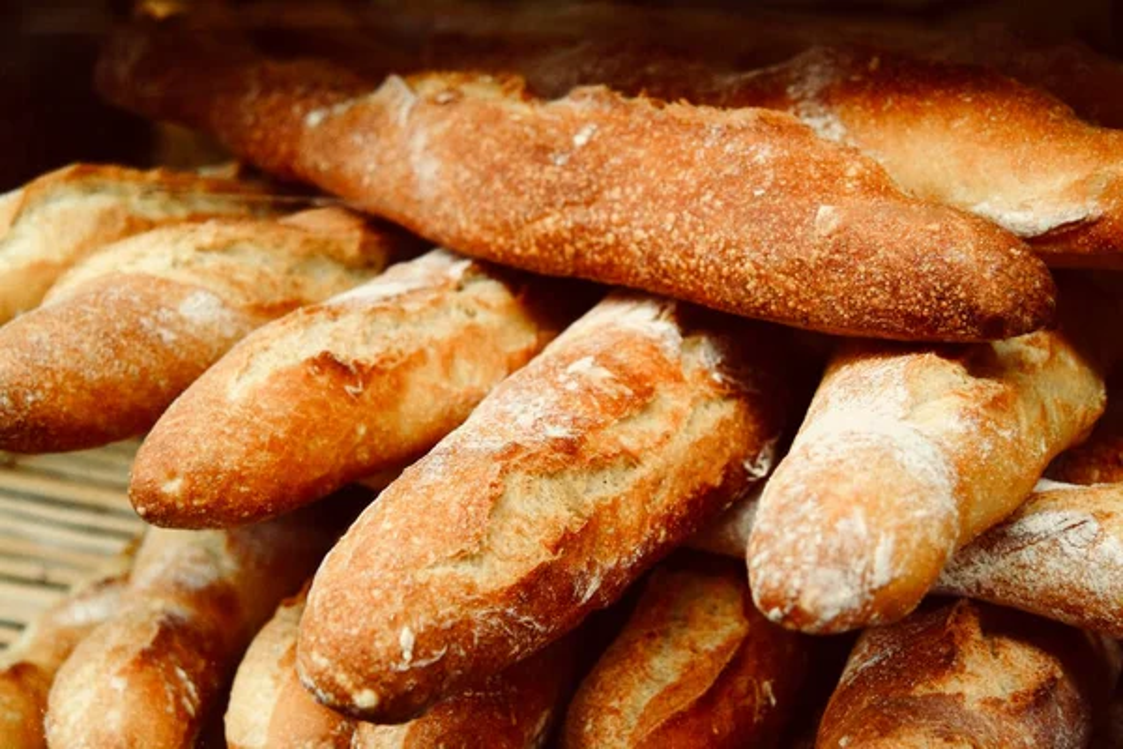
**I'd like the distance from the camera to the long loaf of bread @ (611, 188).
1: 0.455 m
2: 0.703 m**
2

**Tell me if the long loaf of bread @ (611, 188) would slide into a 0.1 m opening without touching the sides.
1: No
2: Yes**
2

